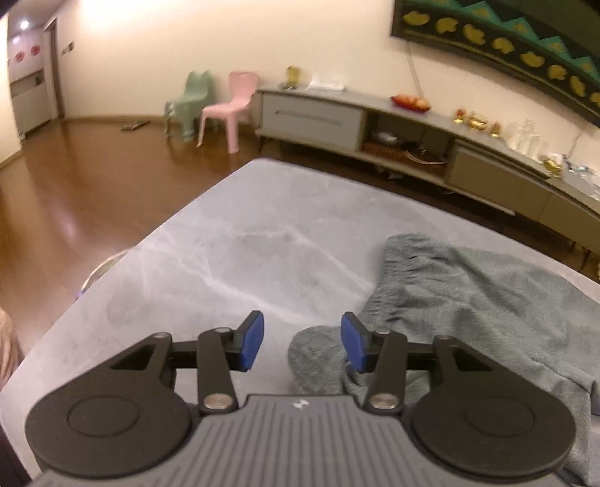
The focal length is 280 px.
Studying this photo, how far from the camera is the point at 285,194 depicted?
1.619 feet

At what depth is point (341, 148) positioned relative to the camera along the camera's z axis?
4.584 feet

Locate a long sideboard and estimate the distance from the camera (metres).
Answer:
(394, 131), 1.444 metres

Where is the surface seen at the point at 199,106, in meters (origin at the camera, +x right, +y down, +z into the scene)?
(-0.718, -1.053, 1.671)

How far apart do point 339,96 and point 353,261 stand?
4.139 ft

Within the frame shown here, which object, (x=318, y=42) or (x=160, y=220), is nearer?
(x=160, y=220)

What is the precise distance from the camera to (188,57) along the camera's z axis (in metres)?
1.642

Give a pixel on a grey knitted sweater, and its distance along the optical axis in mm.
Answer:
(480, 296), 334 mm

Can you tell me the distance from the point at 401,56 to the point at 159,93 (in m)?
1.955

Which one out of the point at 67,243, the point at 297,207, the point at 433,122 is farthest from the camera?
the point at 433,122

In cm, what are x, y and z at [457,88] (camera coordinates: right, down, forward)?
(85.4, -94.5, 119.2)

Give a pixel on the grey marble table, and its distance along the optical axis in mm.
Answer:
(263,240), 401 mm

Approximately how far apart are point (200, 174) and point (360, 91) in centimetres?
103.8

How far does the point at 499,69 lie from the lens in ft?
3.142

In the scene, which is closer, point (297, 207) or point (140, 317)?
point (140, 317)

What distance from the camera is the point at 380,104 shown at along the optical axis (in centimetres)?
127.1

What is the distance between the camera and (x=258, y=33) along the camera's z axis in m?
1.398

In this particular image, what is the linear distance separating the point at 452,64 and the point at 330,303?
1.571 m

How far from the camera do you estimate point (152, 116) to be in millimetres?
2087

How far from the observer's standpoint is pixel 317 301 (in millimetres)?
327
